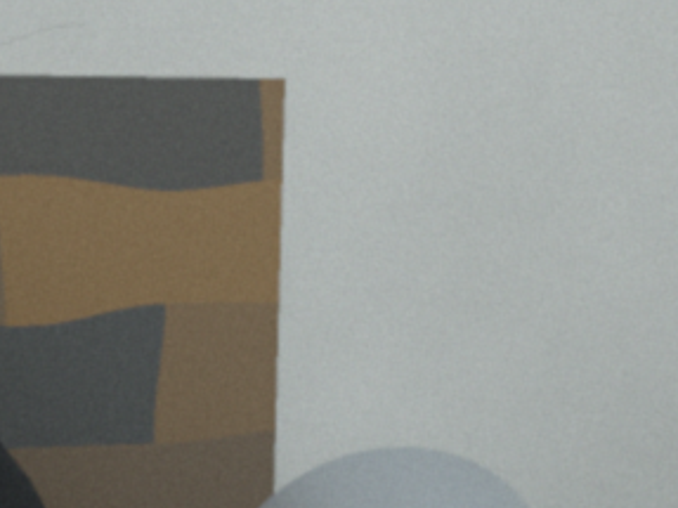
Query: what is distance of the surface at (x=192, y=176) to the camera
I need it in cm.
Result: about 22.0 centimetres
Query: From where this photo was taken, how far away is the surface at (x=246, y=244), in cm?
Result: about 22.6 centimetres
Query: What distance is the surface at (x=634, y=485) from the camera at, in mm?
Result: about 262 millimetres
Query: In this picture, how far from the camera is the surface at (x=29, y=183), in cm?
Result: about 21.4 centimetres
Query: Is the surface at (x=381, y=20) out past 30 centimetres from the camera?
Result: no
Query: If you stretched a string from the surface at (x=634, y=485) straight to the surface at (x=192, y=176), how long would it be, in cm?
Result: about 13.1 centimetres
